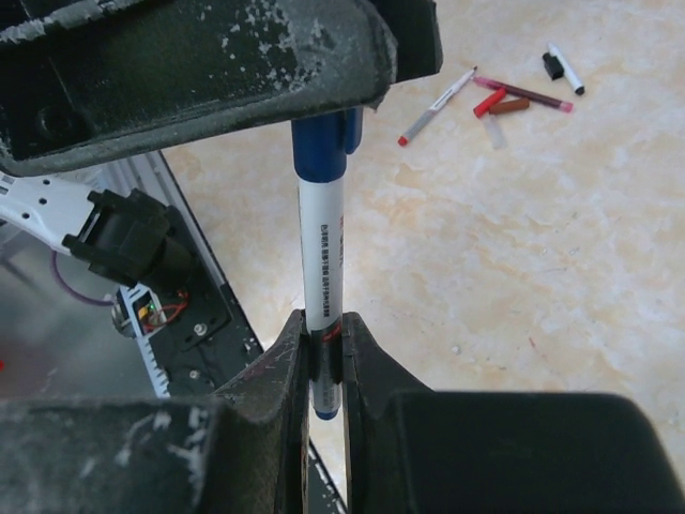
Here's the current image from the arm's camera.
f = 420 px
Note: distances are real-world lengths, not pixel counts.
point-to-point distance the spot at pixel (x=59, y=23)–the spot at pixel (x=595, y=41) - 56.3 centimeters
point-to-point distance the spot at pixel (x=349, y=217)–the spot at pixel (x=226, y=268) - 16.2 centimeters
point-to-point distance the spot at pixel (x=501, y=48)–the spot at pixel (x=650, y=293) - 33.0 centimeters
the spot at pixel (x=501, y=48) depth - 50.7 centimeters
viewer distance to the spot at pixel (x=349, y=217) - 48.3 centimeters
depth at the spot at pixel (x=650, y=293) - 36.3 centimeters
